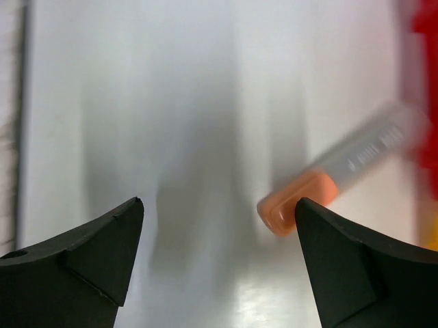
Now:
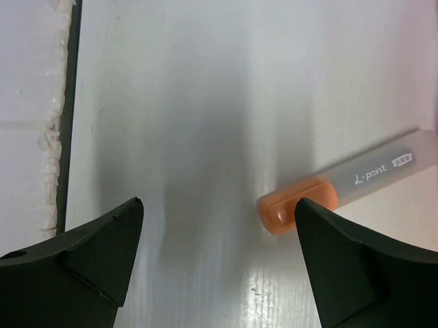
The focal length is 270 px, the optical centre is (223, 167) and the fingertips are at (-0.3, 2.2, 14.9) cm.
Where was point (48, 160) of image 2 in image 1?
[2, 170]
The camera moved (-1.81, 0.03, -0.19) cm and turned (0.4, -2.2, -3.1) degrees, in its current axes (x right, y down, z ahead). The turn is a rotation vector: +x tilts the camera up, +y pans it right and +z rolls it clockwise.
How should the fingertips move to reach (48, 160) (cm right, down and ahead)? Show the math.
Match in image 1: (2, 170)
Lens distortion: small
With the camera's turn undone = (2, 170) rotated by (-0.4, 2.2, 3.1) degrees = (19, 160)
Parallax in x = 19 - 48 = -29 px
Pixels from centre = 19 - 223 = -204 px
Depth = (focal length · move right - pixels from centre · move ahead) / parallax = (270 · (-1.81) - (-204) · (-0.19)) / (-29) = (-488.7 - 38.76) / (-29) = -527.46 / (-29) = 18.2 cm
Right of the camera ≈ -12.0 cm
Down from the camera ≈ -0.5 cm
From the fingertips = (right, down, depth) - fingertips = (-12.0, -0.5, 18.2) - (-0.3, 2.2, 14.9) = (-11.7, -2.7, 3.3) cm
Between the fingers? no
